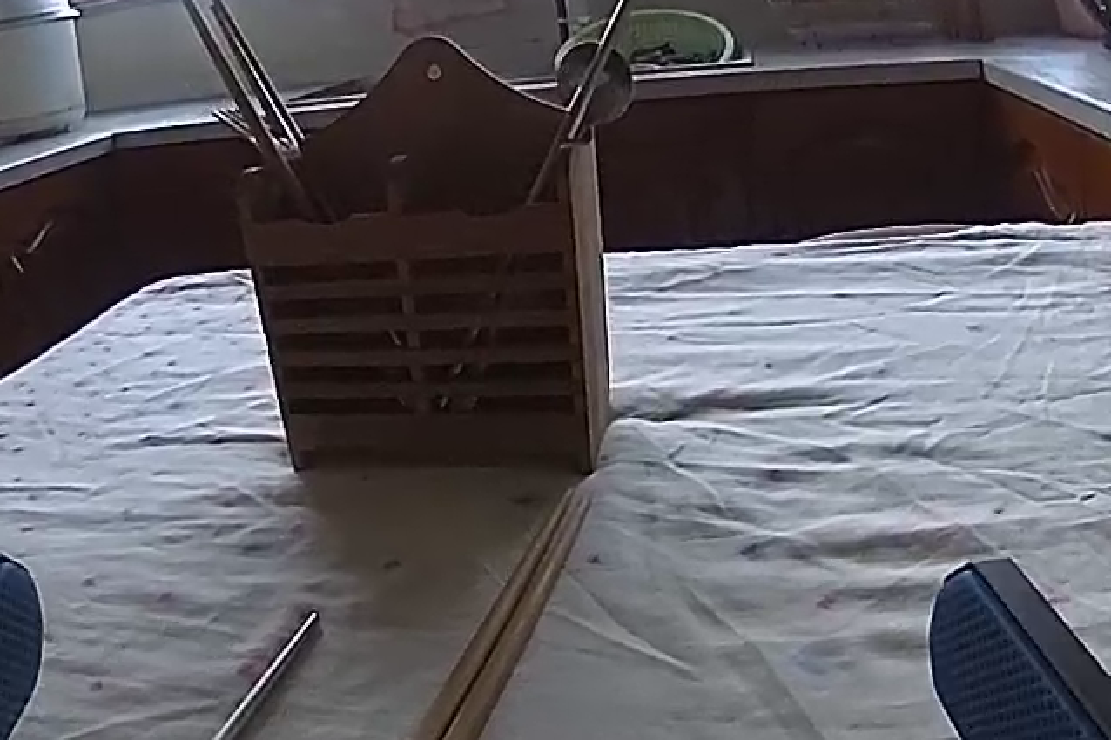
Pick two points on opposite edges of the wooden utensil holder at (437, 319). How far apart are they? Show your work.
Real size ~ 19.4 cm
Edge pixels: (417, 463), (441, 39)
Apparent size = sqrt((441 - 417)**2 + (463 - 39)**2) = 425 px
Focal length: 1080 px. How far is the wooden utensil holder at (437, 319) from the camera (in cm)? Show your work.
Depth = focal length * real size / apparent size = 1080 * 19.4 / 425 = 49.3 cm
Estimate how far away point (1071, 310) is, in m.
0.546
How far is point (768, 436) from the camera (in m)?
0.455
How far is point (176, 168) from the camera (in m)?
1.761
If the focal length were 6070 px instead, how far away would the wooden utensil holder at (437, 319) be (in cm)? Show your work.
Depth = focal length * real size / apparent size = 6070 * 19.4 / 425 = 277.1 cm
